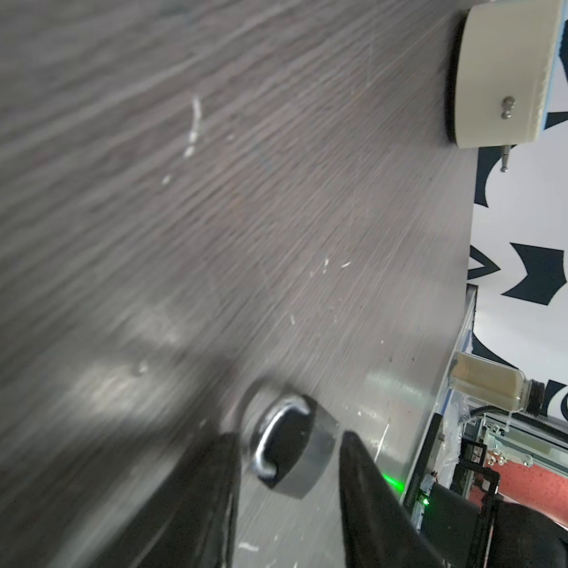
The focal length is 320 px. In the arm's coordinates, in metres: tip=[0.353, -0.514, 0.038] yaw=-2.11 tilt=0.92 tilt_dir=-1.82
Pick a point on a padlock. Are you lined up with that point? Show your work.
Padlock: at (305, 464)
Spot straight below the gripper: (243, 430)
Offset right in the picture ≈ 0.017 m
Offset up in the picture ≈ -0.018 m
Picture right, in the arm's axes = (cos(yaw), sin(yaw)) = (cos(-2.11), sin(-2.11)) = (-0.513, -0.858)
Picture up, in the arm's axes = (-sin(yaw), cos(yaw)) = (0.858, -0.513)
Move = offset right × picture right + offset up × picture up = 0.017 × (-0.513, -0.858) + (-0.018) × (0.858, -0.513) = (-0.024, -0.005) m
New position = tip + move = (0.353, -0.514) + (-0.024, -0.005) = (0.329, -0.519) m
Length of the move = √((-0.024)² + (-0.005)²) = 0.025 m
Lined up (within 0.02 m)? 0.025 ≥ 0.02, so no
